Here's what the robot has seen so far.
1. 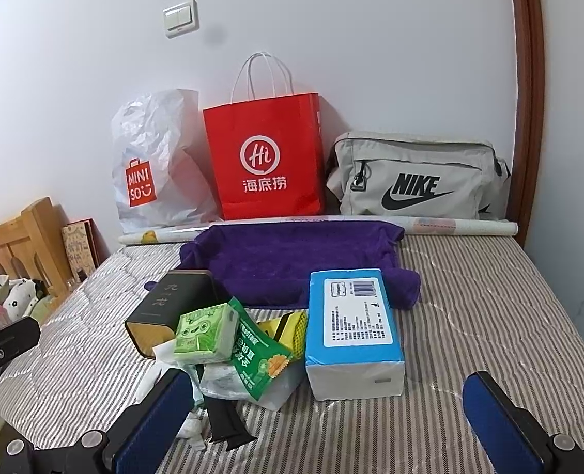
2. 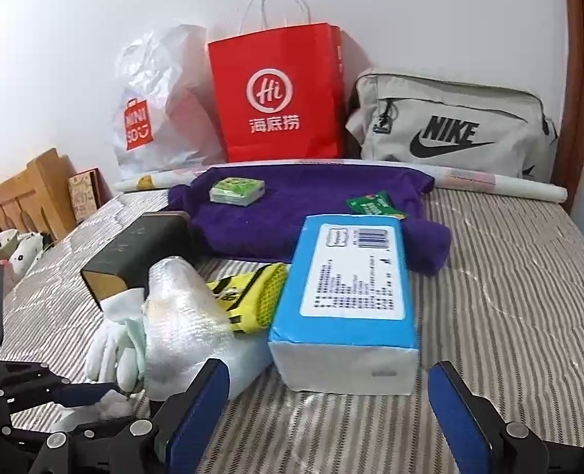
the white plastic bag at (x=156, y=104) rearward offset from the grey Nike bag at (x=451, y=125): 9.6 cm
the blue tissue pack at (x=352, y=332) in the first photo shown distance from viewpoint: 28.5 cm
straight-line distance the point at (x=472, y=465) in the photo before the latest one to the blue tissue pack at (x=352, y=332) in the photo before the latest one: 17.1 cm
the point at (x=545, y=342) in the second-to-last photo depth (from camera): 29.0 cm
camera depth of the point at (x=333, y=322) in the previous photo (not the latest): 30.3 cm
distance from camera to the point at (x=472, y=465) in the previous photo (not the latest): 18.7 cm
